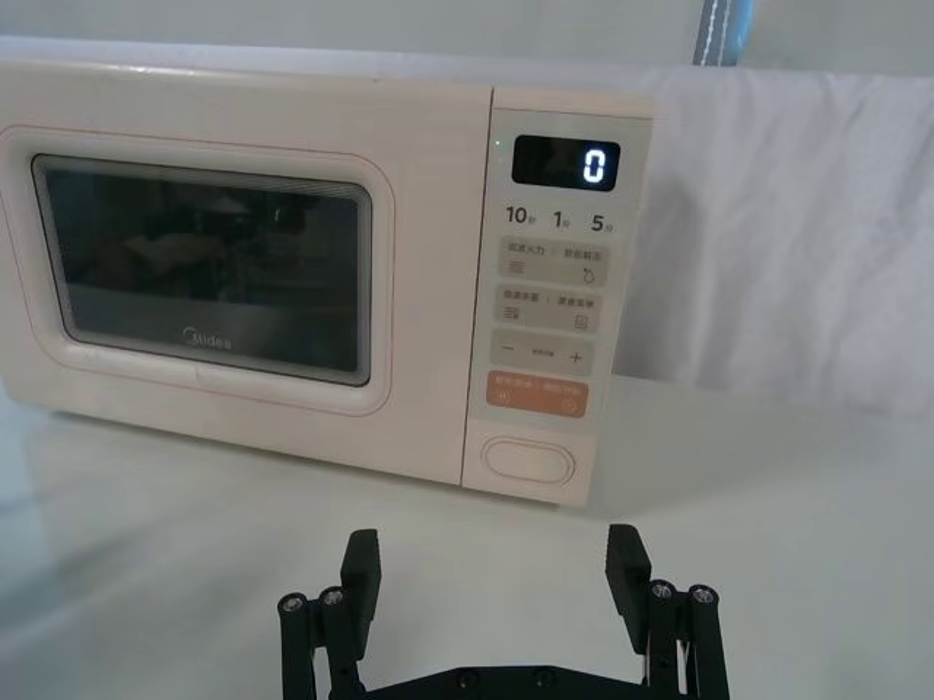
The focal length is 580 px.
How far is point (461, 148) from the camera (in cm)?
29.5
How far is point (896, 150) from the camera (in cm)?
53.9
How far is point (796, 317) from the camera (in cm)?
61.2
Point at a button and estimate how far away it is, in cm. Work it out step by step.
Location: (527, 460)
Edges: (481, 453), (574, 467)
Size in the image = sqrt((574 - 481)^2 + (467 - 453)^2) = 94 px
Physical size ≈ 5.7 cm
Depth = focal length * physical size / size in the image = 580 * 5.7 / 94 = 35.2 cm
